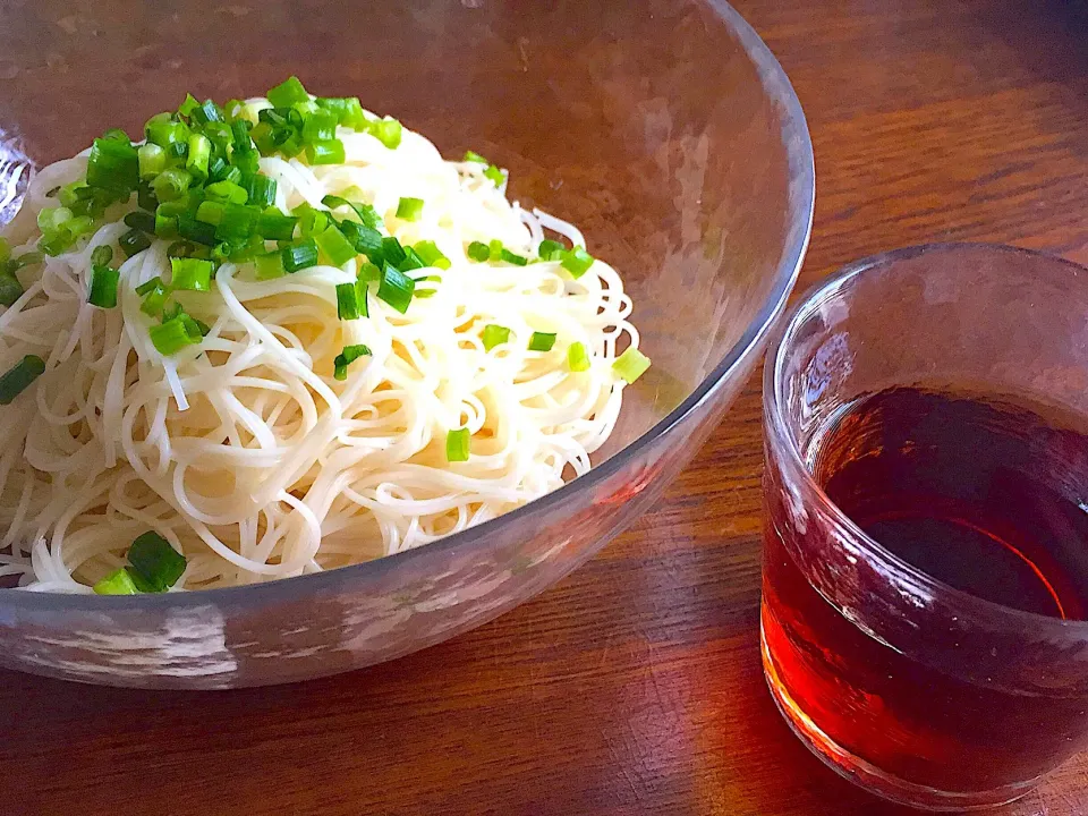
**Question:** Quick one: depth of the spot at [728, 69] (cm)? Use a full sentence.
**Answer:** The spot at [728, 69] sits 32.3 centimeters from the camera.

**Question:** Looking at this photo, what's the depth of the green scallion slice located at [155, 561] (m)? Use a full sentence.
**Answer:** Along the camera's viewing axis, the green scallion slice located at [155, 561] is 0.282 meters out.

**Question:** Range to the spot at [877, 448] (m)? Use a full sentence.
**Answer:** The distance between the lens and the spot at [877, 448] is 0.286 meters.

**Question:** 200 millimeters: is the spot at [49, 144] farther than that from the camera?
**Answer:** yep

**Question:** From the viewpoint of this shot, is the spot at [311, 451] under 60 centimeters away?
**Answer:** yep

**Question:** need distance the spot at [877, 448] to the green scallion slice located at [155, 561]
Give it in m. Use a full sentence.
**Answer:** The green scallion slice located at [155, 561] lies at a distance from the spot at [877, 448] of about 0.134 meters.

